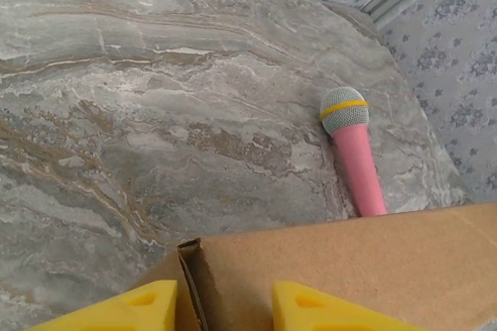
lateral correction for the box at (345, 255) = right
